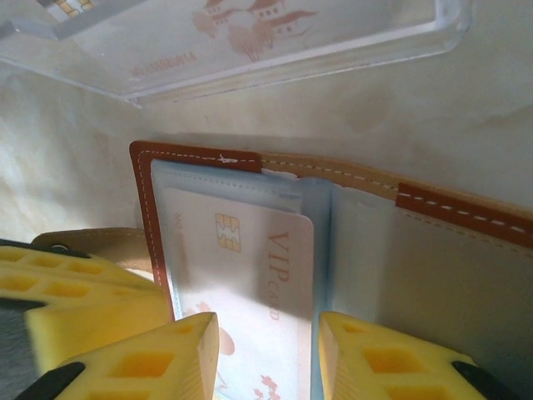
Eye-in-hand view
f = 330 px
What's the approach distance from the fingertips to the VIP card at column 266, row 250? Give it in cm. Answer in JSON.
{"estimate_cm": 0.8}
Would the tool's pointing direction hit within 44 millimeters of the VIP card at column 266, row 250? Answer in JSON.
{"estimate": true}
